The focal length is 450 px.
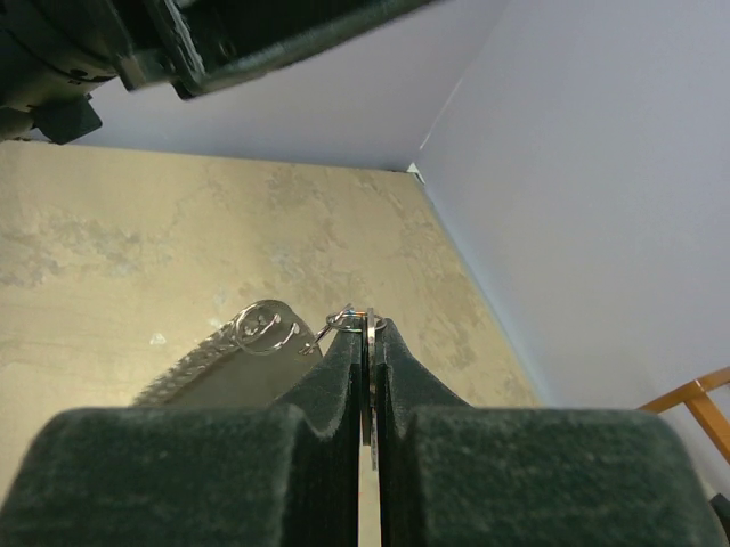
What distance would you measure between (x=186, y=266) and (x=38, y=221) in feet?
0.60

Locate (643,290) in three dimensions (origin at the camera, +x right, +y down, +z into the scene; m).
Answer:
(0.364, 0.014, 0.596)

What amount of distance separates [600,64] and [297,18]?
0.65 m

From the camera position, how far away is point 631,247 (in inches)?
23.98

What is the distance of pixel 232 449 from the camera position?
3.2cm

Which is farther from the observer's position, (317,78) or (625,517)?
(317,78)

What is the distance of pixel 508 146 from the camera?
776mm

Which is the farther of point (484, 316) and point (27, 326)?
point (484, 316)

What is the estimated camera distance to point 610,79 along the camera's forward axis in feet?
2.04

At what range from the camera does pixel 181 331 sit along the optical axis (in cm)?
53.9

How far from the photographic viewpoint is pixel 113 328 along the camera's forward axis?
50.7cm

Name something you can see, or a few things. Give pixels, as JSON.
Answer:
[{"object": "chain", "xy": [195, 366]}]

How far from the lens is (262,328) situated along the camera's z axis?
156 millimetres

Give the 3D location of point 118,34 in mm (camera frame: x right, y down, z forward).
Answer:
(-78, -75, 135)

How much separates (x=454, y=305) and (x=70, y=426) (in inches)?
29.29

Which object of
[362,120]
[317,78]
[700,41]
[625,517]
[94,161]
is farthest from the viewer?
[362,120]

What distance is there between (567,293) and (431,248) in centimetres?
24.9

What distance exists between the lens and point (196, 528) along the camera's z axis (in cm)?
2.9
